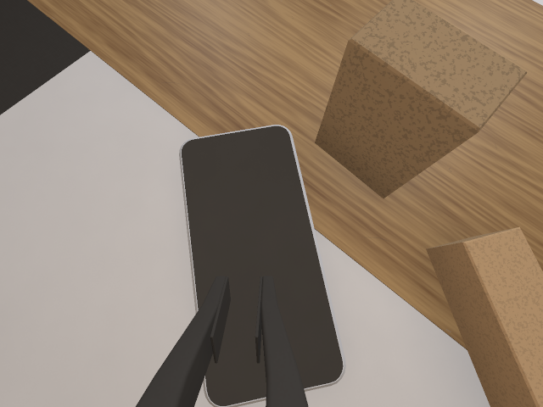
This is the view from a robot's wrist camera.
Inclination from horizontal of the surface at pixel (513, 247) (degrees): 0
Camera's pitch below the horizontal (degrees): 74
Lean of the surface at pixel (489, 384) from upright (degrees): 0
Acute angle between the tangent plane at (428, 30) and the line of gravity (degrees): 90
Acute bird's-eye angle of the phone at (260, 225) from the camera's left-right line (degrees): 79
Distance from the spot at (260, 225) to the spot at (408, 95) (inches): 4
